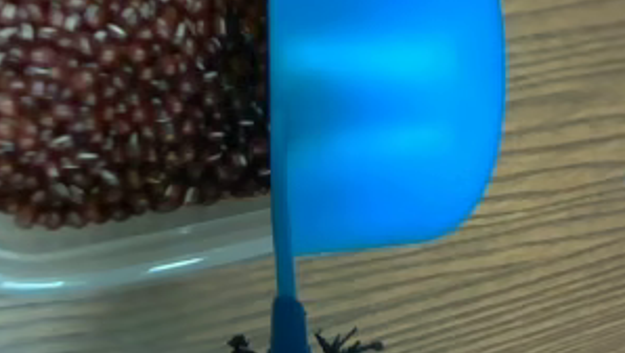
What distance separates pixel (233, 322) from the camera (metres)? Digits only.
0.275
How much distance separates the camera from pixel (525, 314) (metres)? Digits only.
0.317
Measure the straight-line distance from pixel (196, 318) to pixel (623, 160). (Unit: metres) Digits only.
0.212
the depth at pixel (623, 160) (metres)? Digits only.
0.325
